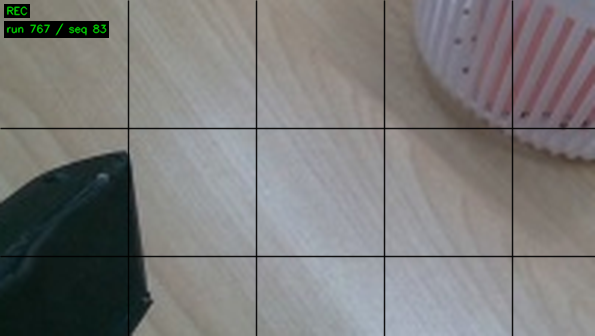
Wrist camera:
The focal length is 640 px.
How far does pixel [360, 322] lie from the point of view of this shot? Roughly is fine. 219 mm
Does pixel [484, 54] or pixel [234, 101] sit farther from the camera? pixel [234, 101]
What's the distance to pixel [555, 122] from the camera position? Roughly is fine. 220 mm
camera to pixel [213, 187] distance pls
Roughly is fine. 250 mm
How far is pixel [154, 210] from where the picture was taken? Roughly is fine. 248 mm
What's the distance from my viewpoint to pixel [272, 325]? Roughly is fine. 222 mm
